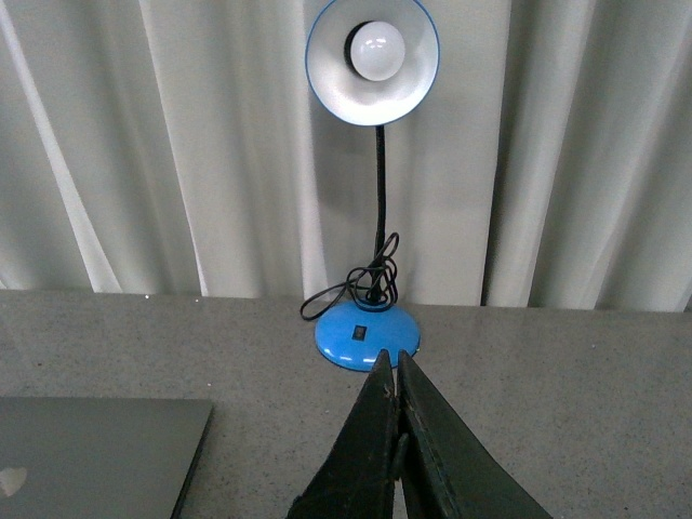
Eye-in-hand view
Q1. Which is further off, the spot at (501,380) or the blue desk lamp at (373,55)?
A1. spot at (501,380)

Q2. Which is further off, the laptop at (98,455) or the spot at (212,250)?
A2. spot at (212,250)

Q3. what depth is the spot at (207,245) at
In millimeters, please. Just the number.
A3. 615

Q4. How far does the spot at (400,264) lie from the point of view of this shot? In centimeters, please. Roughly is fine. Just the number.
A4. 63

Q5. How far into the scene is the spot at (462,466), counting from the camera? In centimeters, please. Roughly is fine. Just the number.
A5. 6

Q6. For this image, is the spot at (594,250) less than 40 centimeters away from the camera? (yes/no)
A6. no

